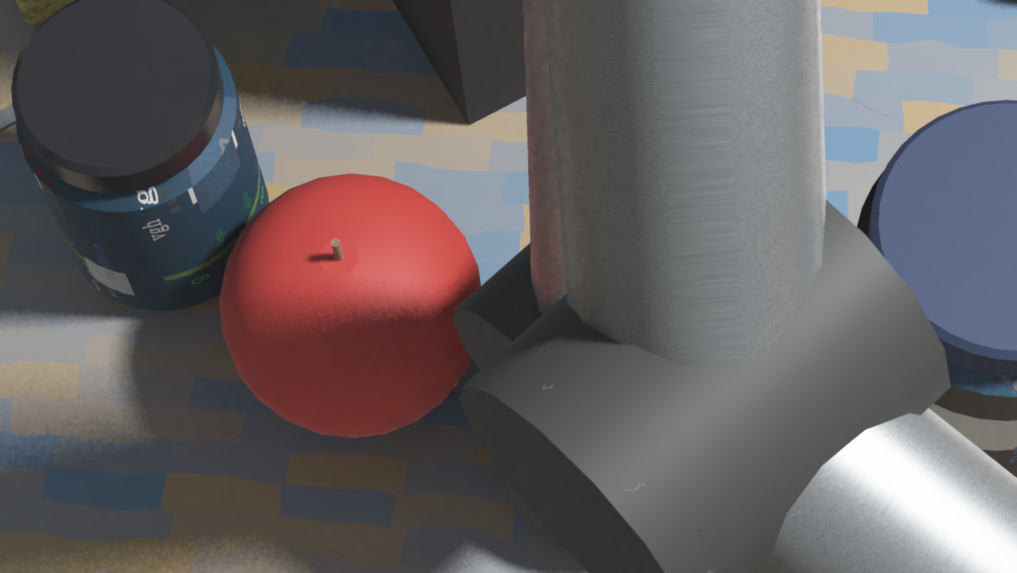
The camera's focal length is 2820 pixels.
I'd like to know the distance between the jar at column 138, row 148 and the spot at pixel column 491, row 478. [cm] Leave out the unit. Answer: 15.1
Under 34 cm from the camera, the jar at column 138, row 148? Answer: no
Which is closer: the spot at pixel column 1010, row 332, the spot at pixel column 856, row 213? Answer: spot at pixel column 1010, row 332
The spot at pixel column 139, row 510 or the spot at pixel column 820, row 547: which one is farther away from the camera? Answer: spot at pixel column 139, row 510
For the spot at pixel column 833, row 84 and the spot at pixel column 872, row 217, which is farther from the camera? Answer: spot at pixel column 833, row 84
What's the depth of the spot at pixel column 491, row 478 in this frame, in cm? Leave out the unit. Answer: 84.9
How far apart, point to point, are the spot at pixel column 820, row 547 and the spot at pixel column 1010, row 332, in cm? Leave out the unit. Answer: 25.2
